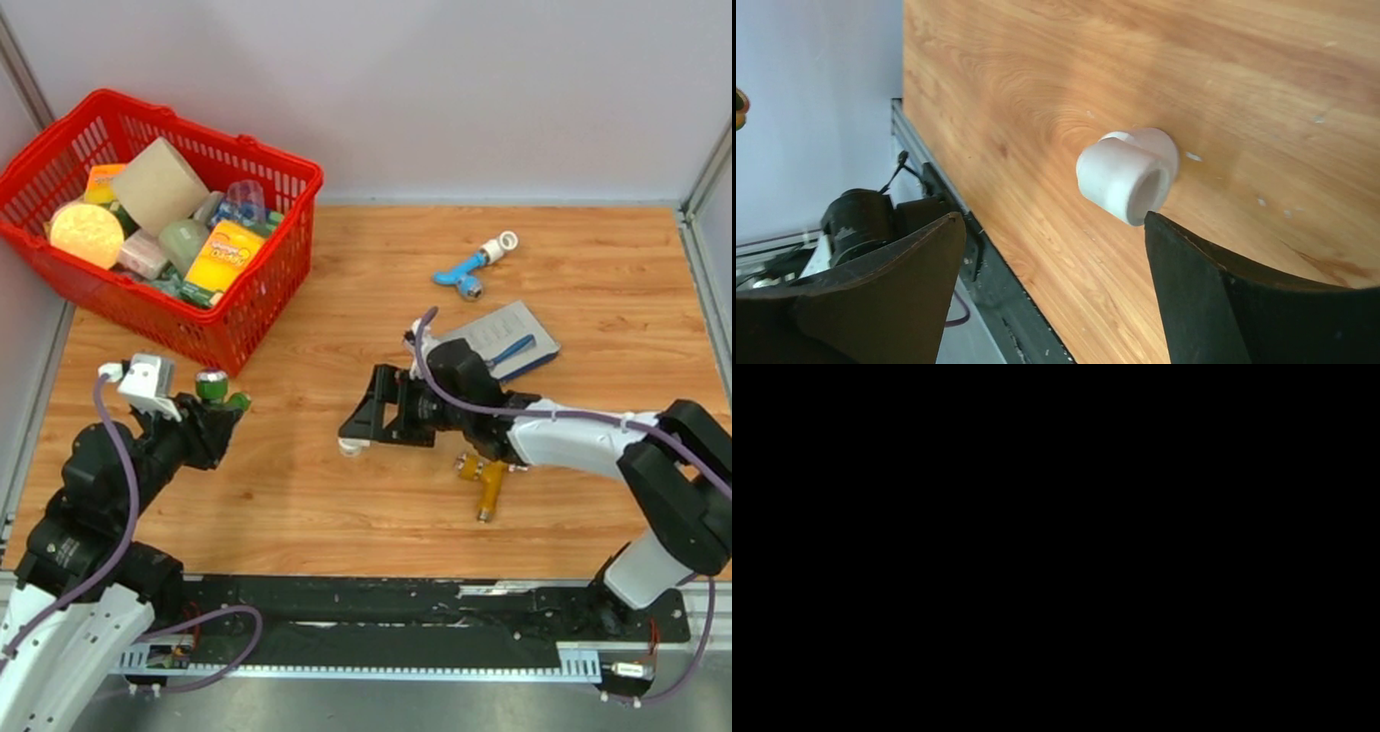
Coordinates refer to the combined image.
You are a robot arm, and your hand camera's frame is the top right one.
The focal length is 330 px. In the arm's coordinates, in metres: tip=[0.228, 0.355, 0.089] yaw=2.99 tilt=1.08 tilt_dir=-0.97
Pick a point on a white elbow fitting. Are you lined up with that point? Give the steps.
White elbow fitting: at (1126, 175)
Going straight down, the gripper lands at: (1147, 195)
Error right in the picture: about 0.025 m, after correcting for the viewing angle (in raw pixels, the point is left of the landing spot)
Error up in the picture: about 0.021 m
Picture right, in the arm's axes = (cos(yaw), sin(yaw)) = (cos(2.99), sin(2.99)) = (-0.989, 0.151)
Picture up, in the arm's axes = (-sin(yaw), cos(yaw)) = (-0.151, -0.989)
Move = error right * picture right + error up * picture up = 0.025 * (-0.989, 0.151) + 0.021 * (-0.151, -0.989) = (-0.028, -0.017) m
Goal = tip + move = (0.228, 0.355) + (-0.028, -0.017) = (0.200, 0.338) m
Length of the move = sqrt((-0.028)^2 + (-0.017)^2) = 0.033 m
Lined up (within 0.02 m)? 0.033 >= 0.02, so no
